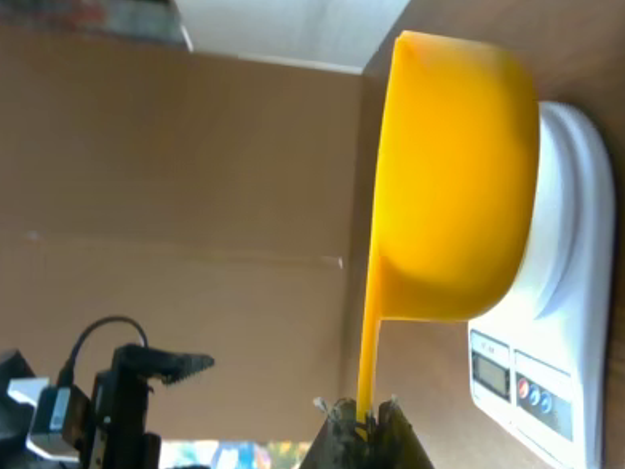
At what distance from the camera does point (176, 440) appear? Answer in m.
1.108 m
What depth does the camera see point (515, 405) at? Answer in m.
0.335 m
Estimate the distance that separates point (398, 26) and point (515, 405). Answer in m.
0.658 m
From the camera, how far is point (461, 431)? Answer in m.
0.465 m
